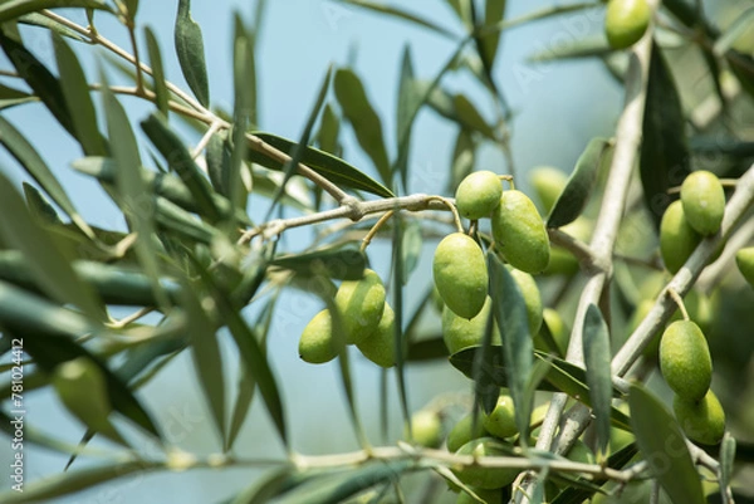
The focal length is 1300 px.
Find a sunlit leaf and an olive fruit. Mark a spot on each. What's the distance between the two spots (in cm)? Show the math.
Sunlit leaf: at (598, 372), depth ≈ 32.2 cm
Olive fruit: at (460, 274), depth ≈ 32.8 cm
Difference in the image plane ≈ 4.2 cm
Depth difference = 32.8 - 32.2 = 0.6 cm
Total distance = sqrt(difference in the image plane^2 + depth difference^2) = sqrt(4.2^2 + 0.6^2) = 4.2 cm
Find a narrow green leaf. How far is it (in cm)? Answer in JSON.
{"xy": [133, 187], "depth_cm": 27.9}
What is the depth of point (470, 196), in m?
0.342
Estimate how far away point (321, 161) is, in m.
0.366
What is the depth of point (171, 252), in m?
0.344
